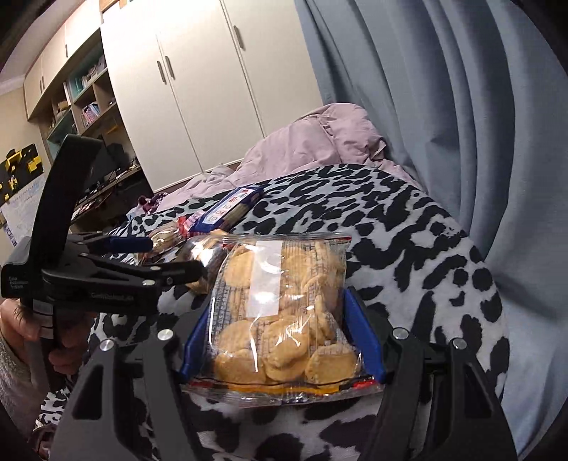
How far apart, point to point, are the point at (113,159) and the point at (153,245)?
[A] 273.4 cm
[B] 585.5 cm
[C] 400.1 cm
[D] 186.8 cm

[D] 186.8 cm

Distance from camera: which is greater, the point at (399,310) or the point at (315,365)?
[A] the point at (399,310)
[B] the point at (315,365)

[A] the point at (399,310)

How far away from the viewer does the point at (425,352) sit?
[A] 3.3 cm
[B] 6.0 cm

[B] 6.0 cm

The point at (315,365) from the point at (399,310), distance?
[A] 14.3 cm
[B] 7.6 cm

[B] 7.6 cm

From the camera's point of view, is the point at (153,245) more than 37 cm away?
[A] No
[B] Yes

[A] No

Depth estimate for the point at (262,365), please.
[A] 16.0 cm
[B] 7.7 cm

[B] 7.7 cm

